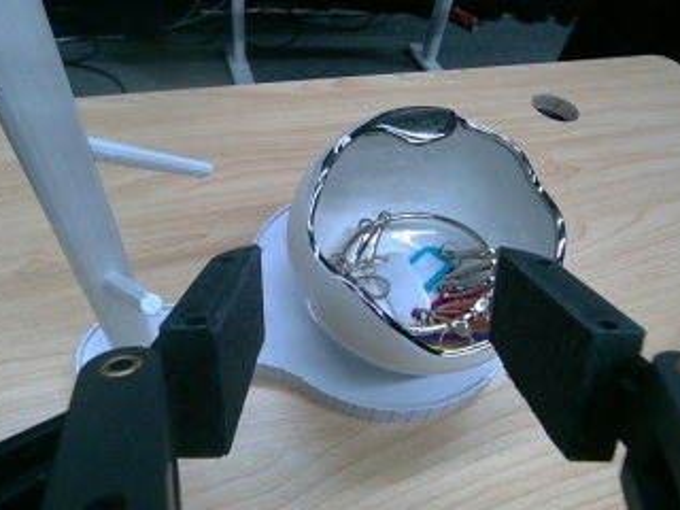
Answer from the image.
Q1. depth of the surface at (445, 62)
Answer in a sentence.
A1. The distance from the camera to the surface at (445, 62) is 190.9cm.

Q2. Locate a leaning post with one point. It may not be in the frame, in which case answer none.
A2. (52, 168)

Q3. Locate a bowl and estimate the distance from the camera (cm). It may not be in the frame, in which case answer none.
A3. (426, 228), 28.6cm

